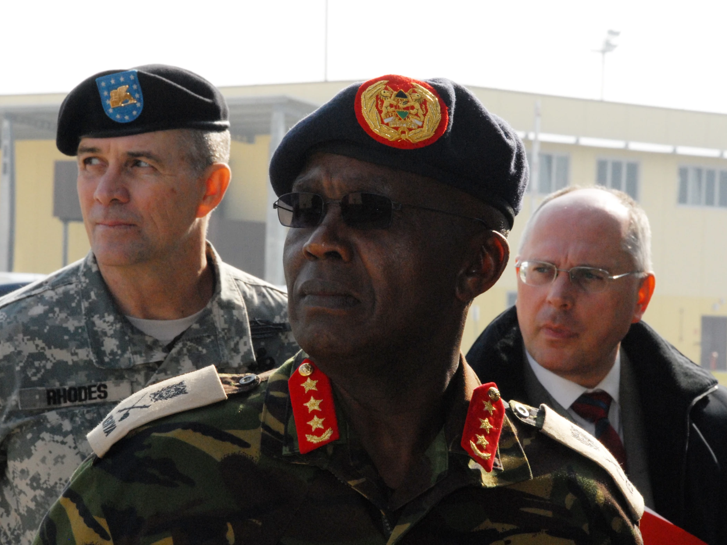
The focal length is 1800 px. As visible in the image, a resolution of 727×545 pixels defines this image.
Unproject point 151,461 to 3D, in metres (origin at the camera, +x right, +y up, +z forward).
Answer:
(-0.40, -0.36, 3.40)

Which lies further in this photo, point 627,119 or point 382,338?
point 627,119

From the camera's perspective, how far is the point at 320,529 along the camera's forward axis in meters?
3.42

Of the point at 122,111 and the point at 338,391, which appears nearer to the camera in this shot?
the point at 338,391

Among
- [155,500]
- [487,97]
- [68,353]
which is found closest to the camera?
[155,500]

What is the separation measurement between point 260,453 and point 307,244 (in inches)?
16.4

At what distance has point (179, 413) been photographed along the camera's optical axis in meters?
3.57

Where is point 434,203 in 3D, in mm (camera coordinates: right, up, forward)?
(143, 140, 3649)

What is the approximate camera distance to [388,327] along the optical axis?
3.53 metres

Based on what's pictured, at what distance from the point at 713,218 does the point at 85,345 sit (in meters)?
58.4

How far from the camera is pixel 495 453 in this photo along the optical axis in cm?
373

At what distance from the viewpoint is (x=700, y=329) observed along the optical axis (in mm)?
62812

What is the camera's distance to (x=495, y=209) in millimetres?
3890

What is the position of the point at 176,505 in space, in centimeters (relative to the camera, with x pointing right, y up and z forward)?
(-35, -43, 336)

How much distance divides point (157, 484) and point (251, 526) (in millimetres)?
192

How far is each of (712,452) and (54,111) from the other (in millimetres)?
45601

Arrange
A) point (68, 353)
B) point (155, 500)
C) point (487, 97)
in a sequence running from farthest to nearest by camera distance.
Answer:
point (487, 97) > point (68, 353) > point (155, 500)

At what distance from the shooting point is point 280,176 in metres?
3.87

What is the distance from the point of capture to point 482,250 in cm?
386

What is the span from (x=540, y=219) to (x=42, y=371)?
6.45ft

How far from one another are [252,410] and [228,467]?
0.22 metres

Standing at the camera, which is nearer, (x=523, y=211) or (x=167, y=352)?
(x=167, y=352)

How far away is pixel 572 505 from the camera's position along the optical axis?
146 inches
